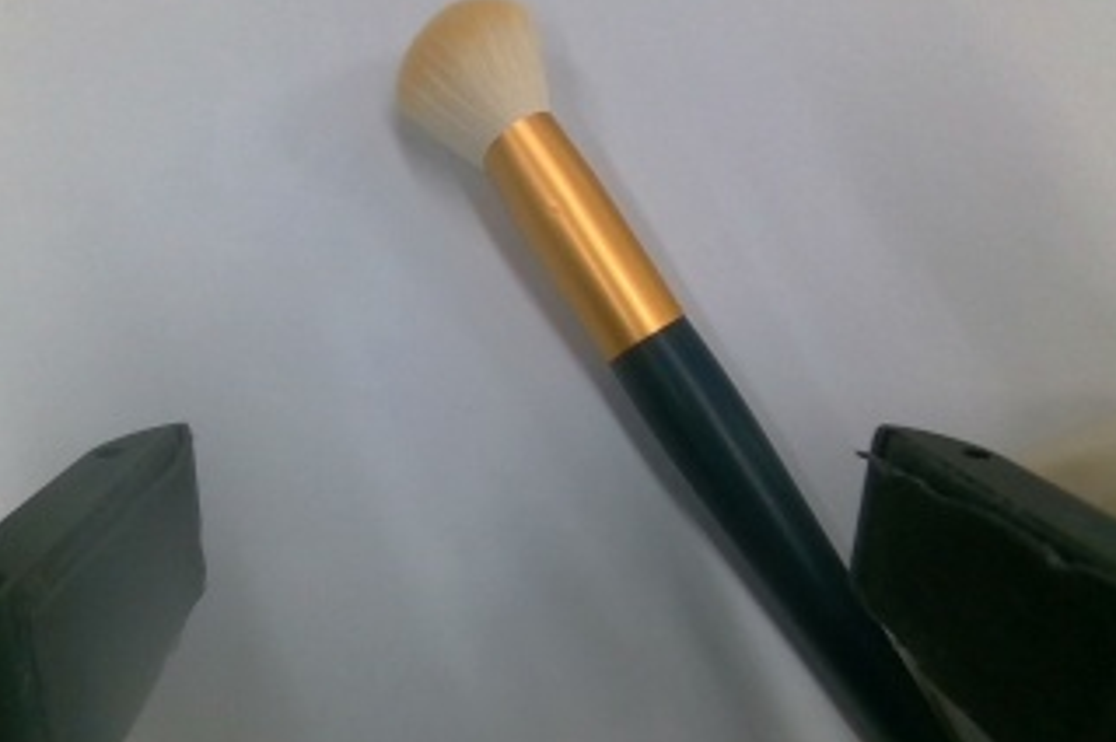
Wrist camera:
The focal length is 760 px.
> How much is the width of the copper ferrule? Use a full sentence.
The width across the copper ferrule works out to 16 mm.
> Can u tell how long the copper ferrule is
Use a full sentence.
Judging from the image, the copper ferrule is about 45 mm long.
> The makeup brush at (470,96) is how far from the camera? Use a full sentence.
The camera sees the makeup brush at (470,96) at a depth of 137 mm.
> Give an estimate of the distance between the brush handle at (690,407) and the makeup brush at (470,96). Use a full sentence.
A straight line from the brush handle at (690,407) to the makeup brush at (470,96) would be 68 mm long.
